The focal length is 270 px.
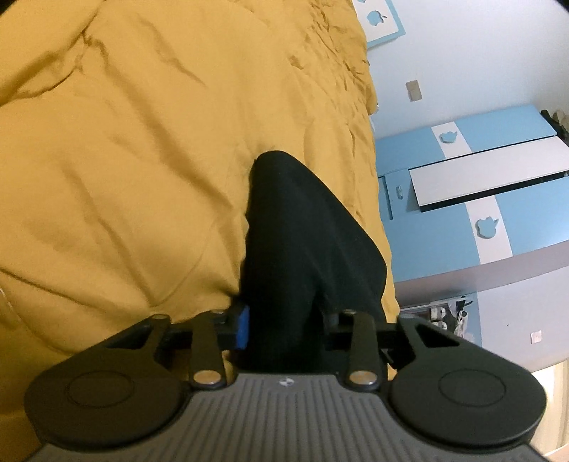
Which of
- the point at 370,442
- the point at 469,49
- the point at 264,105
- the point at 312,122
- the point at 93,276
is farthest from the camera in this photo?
the point at 469,49

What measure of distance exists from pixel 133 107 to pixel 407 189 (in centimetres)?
168.2

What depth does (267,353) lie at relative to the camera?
116mm

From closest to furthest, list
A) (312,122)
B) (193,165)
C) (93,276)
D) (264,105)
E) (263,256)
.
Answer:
(93,276), (193,165), (263,256), (264,105), (312,122)

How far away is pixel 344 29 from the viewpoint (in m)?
0.778

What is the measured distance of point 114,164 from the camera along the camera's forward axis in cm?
7.2

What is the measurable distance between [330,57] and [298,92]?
454 millimetres

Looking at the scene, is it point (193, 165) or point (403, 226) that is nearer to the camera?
point (193, 165)

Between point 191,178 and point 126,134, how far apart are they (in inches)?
1.37

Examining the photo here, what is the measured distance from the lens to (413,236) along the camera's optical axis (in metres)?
1.357

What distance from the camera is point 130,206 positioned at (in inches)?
3.04

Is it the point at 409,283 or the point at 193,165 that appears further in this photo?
the point at 409,283

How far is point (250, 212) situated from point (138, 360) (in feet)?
0.313

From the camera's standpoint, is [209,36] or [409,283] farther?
[409,283]

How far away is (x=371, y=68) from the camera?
1.412 metres

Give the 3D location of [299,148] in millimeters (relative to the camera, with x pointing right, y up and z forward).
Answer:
(12, 77, 220)

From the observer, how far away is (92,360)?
2.20 inches

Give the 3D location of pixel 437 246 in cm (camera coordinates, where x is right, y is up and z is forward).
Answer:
(81.3, -4.5, 124.8)

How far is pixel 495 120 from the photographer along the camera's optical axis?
1.354 meters

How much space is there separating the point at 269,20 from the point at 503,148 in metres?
1.804

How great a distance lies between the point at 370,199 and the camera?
0.497 meters

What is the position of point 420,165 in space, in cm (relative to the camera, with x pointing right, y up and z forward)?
(90.8, 48.8, 156.3)

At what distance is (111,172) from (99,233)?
0.020m
